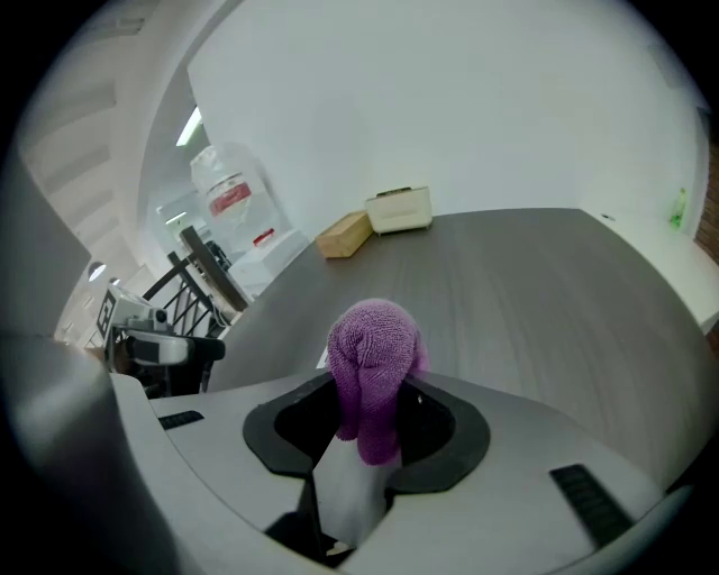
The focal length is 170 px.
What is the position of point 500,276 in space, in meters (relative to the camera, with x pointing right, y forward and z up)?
(0.255, 0.270, 0.015)

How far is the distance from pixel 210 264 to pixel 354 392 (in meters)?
2.18

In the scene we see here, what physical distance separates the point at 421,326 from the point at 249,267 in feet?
2.19

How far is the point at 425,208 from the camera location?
17.98 inches

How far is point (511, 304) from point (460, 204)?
1.491 feet

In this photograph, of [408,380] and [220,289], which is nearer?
[408,380]

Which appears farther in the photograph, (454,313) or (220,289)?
(220,289)

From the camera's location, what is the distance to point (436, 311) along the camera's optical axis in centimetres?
26.4

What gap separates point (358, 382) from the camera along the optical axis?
0.08 m

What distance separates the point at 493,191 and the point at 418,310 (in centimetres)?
53.6

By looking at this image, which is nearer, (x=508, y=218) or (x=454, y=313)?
(x=454, y=313)

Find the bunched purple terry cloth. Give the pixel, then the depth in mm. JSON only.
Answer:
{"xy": [373, 347], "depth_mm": 79}

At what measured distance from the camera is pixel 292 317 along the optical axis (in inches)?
14.71

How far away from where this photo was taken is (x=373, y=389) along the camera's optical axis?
0.258 feet

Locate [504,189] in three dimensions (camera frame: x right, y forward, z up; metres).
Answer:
(0.478, 0.434, 0.329)

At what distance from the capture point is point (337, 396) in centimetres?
8.4

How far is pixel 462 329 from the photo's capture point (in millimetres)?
223

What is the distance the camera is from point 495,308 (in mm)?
226
